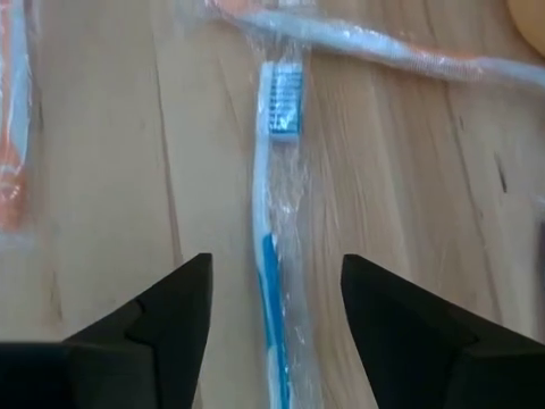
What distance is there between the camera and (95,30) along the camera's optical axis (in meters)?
0.14

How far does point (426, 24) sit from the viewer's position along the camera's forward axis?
6.55 inches

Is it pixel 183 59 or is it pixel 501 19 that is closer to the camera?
pixel 183 59

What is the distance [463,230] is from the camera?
6.19 inches

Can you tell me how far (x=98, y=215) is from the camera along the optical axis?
0.13 m

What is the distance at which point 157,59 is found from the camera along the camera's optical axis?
141mm

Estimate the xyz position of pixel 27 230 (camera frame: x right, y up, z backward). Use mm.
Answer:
(-87, -9, -123)

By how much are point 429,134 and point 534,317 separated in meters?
0.09

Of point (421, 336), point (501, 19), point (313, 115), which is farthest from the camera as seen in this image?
point (501, 19)

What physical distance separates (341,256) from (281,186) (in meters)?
0.04

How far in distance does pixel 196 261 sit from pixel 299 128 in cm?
6.8

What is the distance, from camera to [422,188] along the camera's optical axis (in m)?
0.16

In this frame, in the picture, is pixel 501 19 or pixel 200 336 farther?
pixel 501 19

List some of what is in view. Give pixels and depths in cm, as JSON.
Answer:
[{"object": "blue-and-white toothbrush", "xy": [262, 214], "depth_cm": 13.9}]

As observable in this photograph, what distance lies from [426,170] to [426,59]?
1.75 inches

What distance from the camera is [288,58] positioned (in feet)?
0.50

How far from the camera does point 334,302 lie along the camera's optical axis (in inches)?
5.61

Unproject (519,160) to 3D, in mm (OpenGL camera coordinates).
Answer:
(106, 19, -167)
